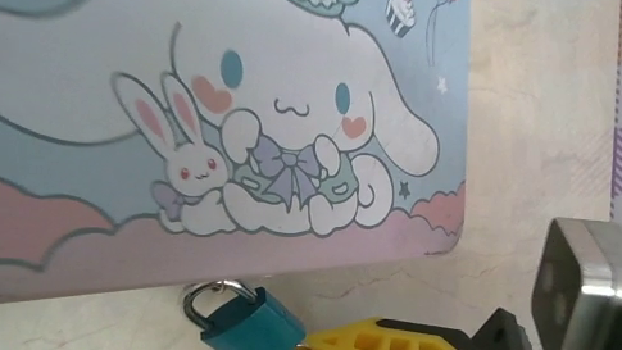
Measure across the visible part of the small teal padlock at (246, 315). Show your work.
Real span ≈ 2.4 cm
Edges: (214, 348), (269, 293)
Span in pixels = √((269 − 214)² + (348 − 293)²) = 78 px
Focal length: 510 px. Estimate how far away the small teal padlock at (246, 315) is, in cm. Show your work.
Depth = focal length × real span / span in pixels = 510 × 2.4 / 78 = 15.7 cm
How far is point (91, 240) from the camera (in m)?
0.089
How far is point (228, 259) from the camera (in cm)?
11.1
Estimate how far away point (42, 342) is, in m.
0.149
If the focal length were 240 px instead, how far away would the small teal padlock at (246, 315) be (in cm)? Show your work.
Depth = focal length × real span / span in pixels = 240 × 2.4 / 78 = 7.4 cm
